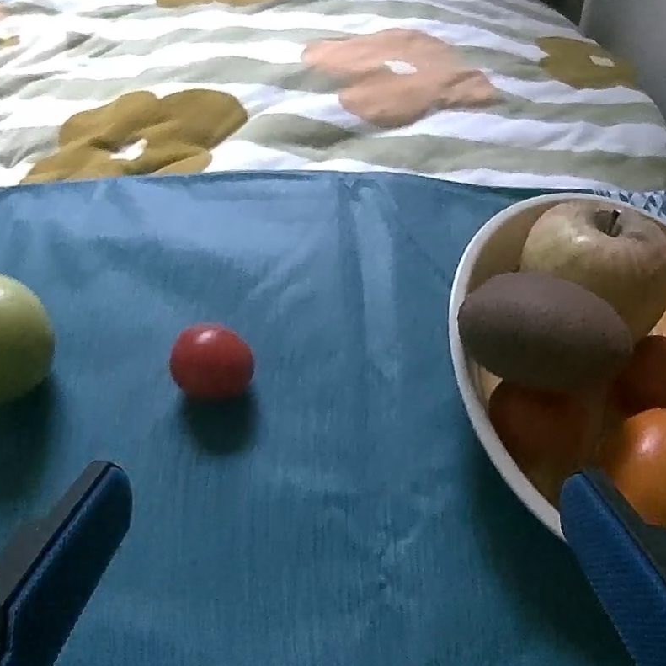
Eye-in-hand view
For the small red tomato near (x=208, y=362), the width is 3.3 cm.
Taking depth into account, the small red tomato near (x=208, y=362) and the flowered quilt near (x=208, y=66) are 62.8 cm apart.
Ranking the small red tomato near (x=208, y=362) and the bowl near (x=493, y=252) by depth, the farther comes out as the bowl.
